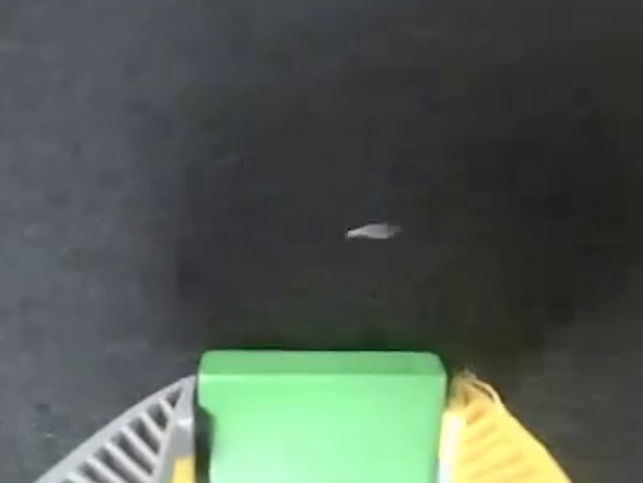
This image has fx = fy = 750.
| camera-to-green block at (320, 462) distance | 0.113 m. |
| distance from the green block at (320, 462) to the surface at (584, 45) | 0.069 m. |
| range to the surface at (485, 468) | 0.103 m. |
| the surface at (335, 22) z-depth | 0.099 m. |
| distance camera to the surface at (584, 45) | 0.105 m. |
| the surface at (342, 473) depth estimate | 0.114 m. |
